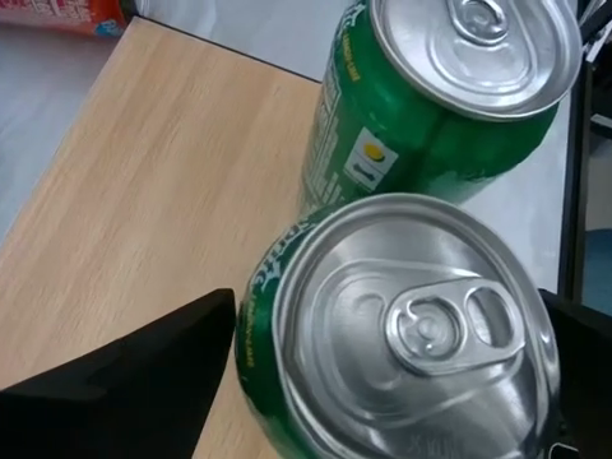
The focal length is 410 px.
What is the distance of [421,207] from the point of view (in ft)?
0.263

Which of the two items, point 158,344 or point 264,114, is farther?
point 264,114

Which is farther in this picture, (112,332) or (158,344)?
(112,332)

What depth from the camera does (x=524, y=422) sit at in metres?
0.065

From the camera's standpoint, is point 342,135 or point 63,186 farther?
point 63,186

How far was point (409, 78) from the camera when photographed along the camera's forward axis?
0.291ft

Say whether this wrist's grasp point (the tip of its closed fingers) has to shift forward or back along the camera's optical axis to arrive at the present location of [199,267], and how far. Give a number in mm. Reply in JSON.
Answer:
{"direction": "forward", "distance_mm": 76}

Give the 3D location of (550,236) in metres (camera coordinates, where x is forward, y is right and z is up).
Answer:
(0.271, 0.168, -0.005)

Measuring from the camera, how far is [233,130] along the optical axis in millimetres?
205

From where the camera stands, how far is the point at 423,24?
0.306 ft

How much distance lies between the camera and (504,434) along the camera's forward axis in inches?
2.53

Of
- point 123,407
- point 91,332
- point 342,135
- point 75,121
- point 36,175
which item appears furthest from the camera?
point 36,175

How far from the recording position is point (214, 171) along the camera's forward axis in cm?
19.8

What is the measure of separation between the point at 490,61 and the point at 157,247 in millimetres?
148

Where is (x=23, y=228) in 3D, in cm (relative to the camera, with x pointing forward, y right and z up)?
(17.9, -11.7, 0.0)

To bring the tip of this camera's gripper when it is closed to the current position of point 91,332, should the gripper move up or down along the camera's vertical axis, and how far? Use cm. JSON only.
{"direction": "down", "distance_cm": 2.1}

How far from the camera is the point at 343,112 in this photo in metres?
0.108

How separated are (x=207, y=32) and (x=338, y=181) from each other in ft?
0.674

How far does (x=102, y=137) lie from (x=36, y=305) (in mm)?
78

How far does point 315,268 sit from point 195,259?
0.121 m

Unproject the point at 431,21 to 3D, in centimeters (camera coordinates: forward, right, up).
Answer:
(9.4, 2.9, 4.8)

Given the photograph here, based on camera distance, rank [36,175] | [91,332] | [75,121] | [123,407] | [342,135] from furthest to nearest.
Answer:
[36,175], [75,121], [91,332], [342,135], [123,407]

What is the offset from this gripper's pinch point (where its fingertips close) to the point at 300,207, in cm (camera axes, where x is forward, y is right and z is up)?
(8.2, -2.1, 3.0)

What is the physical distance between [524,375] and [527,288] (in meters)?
0.016

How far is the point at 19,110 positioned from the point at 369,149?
0.768ft

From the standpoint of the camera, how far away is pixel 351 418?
0.065 m

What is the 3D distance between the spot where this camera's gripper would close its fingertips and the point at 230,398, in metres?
0.094
